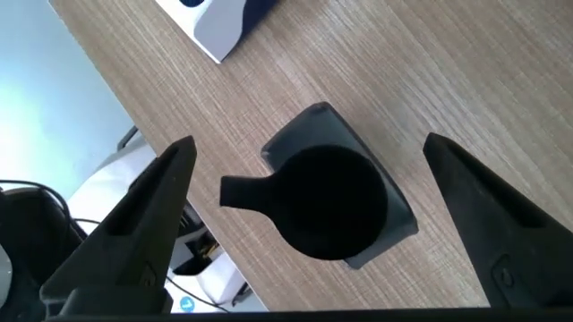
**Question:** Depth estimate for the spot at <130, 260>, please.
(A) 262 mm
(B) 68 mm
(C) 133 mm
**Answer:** B

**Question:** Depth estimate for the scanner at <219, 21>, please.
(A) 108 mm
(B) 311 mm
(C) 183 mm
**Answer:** C

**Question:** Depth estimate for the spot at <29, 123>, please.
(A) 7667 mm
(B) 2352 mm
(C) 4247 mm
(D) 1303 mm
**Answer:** D

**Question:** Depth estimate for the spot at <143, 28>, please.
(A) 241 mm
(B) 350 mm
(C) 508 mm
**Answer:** A

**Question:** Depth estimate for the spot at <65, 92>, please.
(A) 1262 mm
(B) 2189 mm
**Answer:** A

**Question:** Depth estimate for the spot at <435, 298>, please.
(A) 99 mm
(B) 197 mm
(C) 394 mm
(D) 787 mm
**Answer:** B

